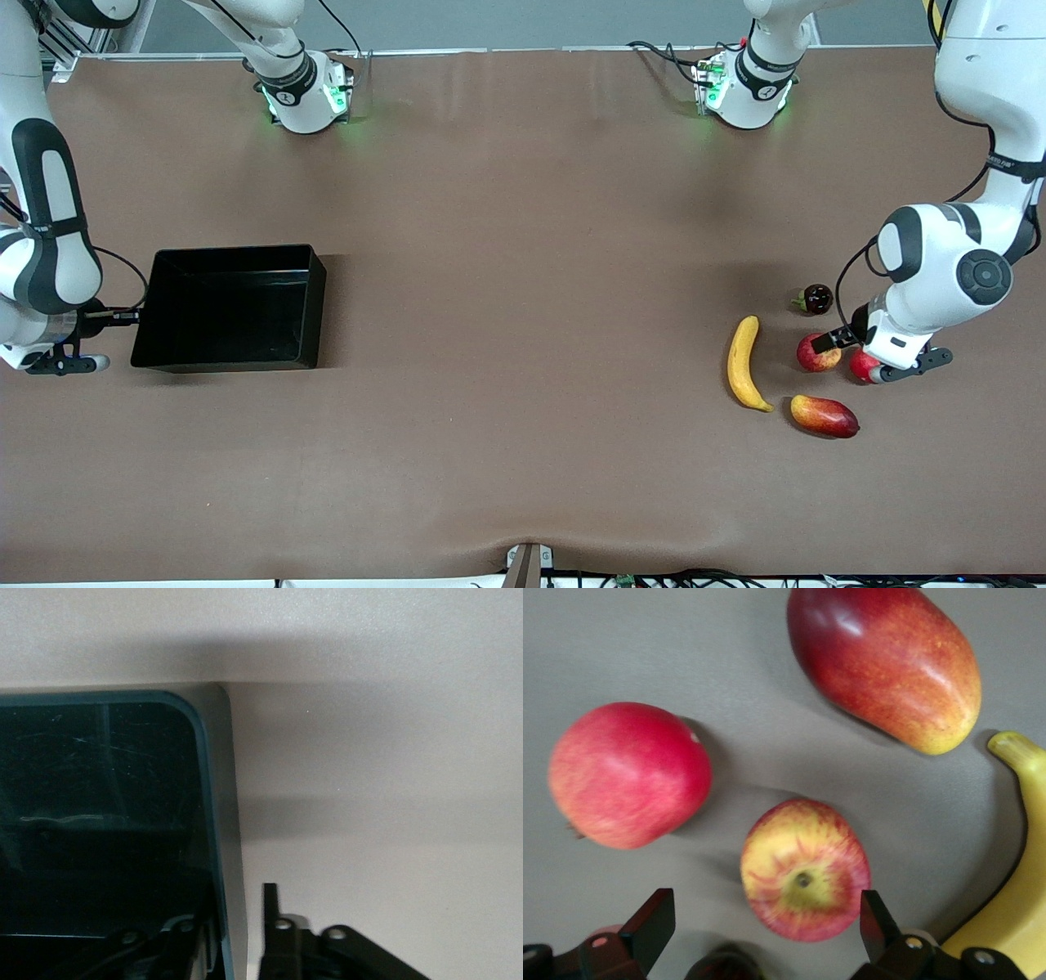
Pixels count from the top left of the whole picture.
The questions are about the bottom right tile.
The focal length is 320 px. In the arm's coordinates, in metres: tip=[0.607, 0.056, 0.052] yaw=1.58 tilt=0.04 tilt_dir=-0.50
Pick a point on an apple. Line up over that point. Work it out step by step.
Apple: at (804, 881)
Where the gripper would land: (767, 907)
Gap right in the picture ≈ 0.020 m
Gap up in the picture ≈ 0.015 m
Picture right, in the arm's axes = (cos(yaw), sin(yaw)) = (cos(1.58), sin(1.58)) = (-0.009, 1.000)
Picture up, in the arm's axes = (-sin(yaw), cos(yaw)) = (-1.000, -0.009)
Move = gap right * picture right + gap up * picture up = 0.020 * (-0.009, 1.000) + 0.015 * (-1.000, -0.009) = (-0.015, 0.020) m
Target = tip + move = (0.607, 0.056) + (-0.015, 0.020) = (0.592, 0.076) m
Length of the move = sqrt((-0.015)^2 + 0.020^2) = 0.025 m
Lined up to begin with (within 0.02 m)? 0.025 >= 0.02, so no
